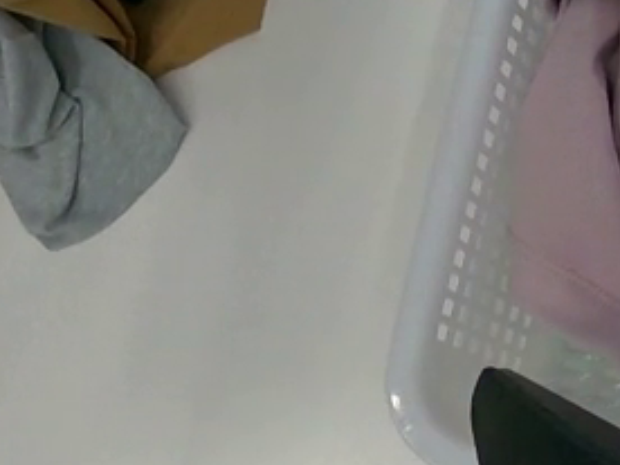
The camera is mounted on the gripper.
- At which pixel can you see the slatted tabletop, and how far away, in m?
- Slatted tabletop not found.
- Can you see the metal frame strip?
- No.
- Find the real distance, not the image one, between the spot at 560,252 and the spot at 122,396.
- 0.288 m.
